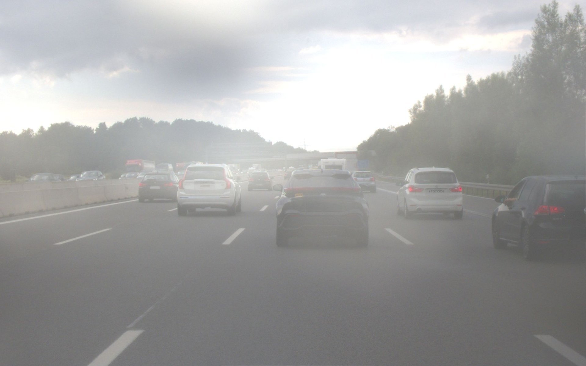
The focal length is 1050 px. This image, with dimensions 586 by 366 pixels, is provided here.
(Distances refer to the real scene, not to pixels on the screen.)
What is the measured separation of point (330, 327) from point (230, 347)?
1.33 metres

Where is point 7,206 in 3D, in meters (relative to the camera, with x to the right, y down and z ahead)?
(-9.22, 0.86, 33.94)

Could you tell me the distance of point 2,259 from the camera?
17199 millimetres

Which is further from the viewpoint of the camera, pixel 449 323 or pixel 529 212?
pixel 529 212

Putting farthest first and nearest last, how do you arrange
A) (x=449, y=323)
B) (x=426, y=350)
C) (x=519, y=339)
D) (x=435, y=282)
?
(x=435, y=282)
(x=449, y=323)
(x=519, y=339)
(x=426, y=350)

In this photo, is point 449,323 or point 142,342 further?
point 449,323

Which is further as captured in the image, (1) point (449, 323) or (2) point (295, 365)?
(1) point (449, 323)

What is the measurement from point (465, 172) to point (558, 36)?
24.4 meters

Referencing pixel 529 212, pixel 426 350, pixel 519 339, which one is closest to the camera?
pixel 426 350

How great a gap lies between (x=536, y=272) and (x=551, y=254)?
359 millimetres

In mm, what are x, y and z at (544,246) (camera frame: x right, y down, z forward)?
(3907, 1030, 16085)

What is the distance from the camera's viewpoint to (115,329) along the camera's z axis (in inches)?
381

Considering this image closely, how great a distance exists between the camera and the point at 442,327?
390 inches

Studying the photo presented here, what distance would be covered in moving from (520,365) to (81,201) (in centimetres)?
3766

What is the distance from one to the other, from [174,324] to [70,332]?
1.04 m

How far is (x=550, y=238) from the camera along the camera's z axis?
1604 centimetres

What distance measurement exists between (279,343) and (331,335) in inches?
31.0

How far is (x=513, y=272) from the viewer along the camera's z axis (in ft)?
52.8

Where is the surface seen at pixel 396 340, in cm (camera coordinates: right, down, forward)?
(92, 140, 910)

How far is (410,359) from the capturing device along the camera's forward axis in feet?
27.0

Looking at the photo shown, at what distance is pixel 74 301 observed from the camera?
38.6 ft

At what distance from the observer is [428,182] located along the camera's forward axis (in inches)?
1225

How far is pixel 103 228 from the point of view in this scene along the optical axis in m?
25.7
